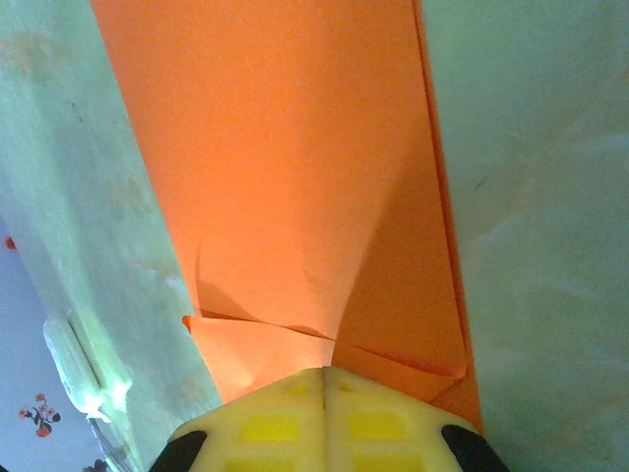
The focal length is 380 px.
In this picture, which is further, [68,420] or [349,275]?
[68,420]

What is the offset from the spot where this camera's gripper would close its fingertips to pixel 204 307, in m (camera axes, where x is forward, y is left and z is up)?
(0.040, 0.041, 0.012)

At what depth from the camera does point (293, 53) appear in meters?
0.068

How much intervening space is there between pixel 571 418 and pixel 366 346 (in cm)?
3.8

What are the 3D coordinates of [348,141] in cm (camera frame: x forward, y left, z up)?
(6.6, -0.5, 1.7)

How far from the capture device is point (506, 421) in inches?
2.47

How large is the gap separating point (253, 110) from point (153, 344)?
0.522 ft

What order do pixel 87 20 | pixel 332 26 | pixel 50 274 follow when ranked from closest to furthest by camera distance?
pixel 332 26
pixel 87 20
pixel 50 274

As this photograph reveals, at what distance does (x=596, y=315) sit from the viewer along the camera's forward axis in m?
0.048

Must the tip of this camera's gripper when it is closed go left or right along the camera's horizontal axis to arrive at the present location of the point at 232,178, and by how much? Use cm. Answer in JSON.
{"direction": "left", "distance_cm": 2.3}

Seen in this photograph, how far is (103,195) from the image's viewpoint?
171 millimetres

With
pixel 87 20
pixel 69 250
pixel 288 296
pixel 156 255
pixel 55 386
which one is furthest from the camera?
pixel 55 386

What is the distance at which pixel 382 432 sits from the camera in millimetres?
62

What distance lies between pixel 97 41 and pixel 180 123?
5.0 cm

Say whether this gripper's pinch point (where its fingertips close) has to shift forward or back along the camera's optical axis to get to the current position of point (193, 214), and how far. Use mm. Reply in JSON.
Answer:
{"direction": "forward", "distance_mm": 23}

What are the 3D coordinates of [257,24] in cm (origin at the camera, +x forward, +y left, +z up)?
(7.2, 1.1, 4.0)

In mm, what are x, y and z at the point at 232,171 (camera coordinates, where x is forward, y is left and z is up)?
(94, 21, 16)

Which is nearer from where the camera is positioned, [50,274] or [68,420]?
[50,274]

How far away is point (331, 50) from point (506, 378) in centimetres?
6.0

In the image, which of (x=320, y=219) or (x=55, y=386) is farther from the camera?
(x=55, y=386)

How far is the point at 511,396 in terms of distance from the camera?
6.1 cm

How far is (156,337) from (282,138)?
15.0 cm

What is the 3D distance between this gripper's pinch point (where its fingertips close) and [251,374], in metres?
0.040

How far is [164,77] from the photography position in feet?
0.331

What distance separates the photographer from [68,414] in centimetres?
62.5

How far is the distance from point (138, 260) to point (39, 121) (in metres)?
0.111

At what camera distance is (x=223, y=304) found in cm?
12.1
